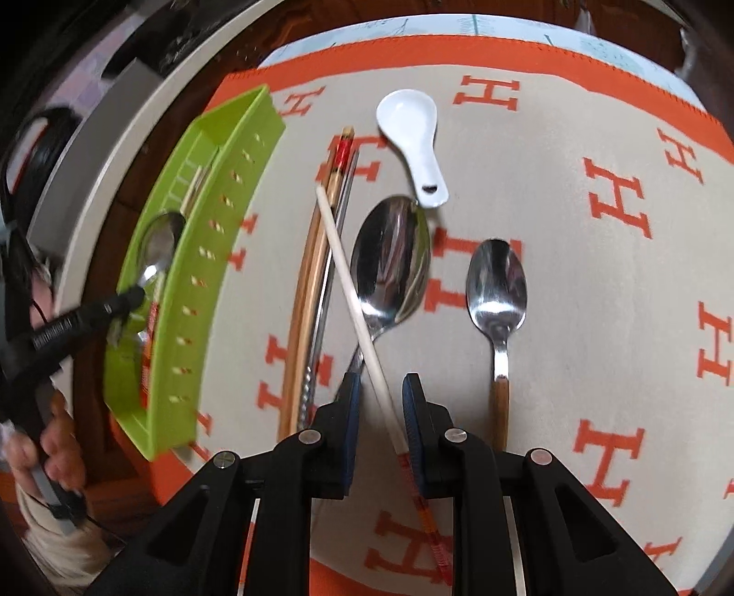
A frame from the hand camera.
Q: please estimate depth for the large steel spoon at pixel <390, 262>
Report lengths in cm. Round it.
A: roughly 13 cm
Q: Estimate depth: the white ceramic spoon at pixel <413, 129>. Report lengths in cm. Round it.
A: roughly 15 cm
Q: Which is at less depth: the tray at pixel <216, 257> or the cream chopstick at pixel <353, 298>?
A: the cream chopstick
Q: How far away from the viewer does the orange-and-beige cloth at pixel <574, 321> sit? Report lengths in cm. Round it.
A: roughly 11 cm
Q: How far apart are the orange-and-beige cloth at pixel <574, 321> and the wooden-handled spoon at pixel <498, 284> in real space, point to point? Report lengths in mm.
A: roughly 44 mm
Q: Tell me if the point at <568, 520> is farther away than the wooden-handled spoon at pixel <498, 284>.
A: no
